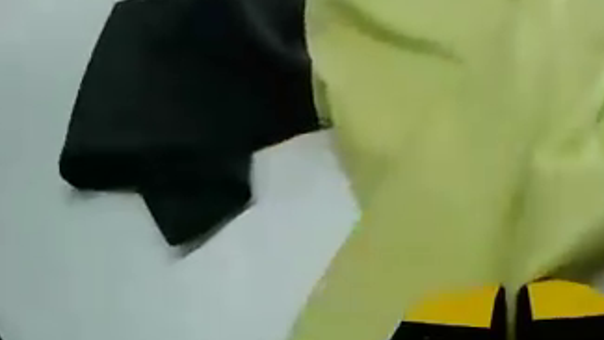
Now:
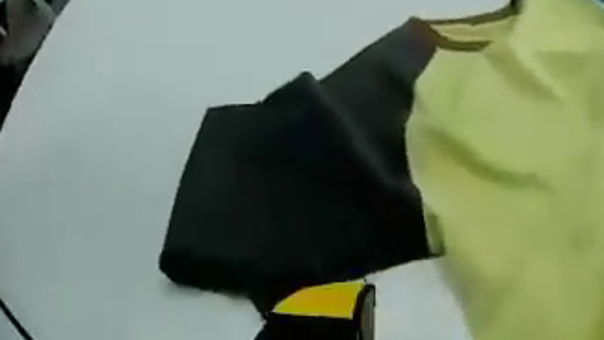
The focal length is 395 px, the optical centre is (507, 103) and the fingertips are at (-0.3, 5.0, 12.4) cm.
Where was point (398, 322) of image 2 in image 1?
[282, 201]
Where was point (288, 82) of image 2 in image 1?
out of view
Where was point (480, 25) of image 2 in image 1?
out of view
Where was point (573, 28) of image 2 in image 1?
out of view
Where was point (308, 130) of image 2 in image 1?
[208, 9]
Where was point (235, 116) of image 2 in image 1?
[140, 5]
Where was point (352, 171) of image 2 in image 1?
[248, 49]
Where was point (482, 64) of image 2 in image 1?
out of view
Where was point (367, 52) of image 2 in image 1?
out of view
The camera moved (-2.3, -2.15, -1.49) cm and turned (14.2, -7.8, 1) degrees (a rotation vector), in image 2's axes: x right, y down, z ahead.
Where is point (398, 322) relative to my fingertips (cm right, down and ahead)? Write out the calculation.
Same point in image 1: (282, 201)
Lens distortion: too large to triangulate
Depth ≈ 14.5 cm
Right of the camera ≈ -4.6 cm
Down from the camera ≈ 9.3 cm
From the fingertips = (right, down, depth) - fingertips = (-4.6, 9.3, 14.5) - (-0.3, 5.0, 12.4) = (-4.3, 4.3, 2.1) cm
Between the fingers? no
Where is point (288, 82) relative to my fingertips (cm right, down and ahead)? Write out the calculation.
Same point in image 1: out of view, so can't triangulate
Depth ≈ 23.4 cm
Right of the camera ≈ -14.5 cm
Down from the camera ≈ -1.4 cm
From the fingertips = (right, down, depth) - fingertips = (-14.5, -1.4, 23.4) - (-0.3, 5.0, 12.4) = (-14.2, -6.4, 11.0) cm
Between the fingers? no
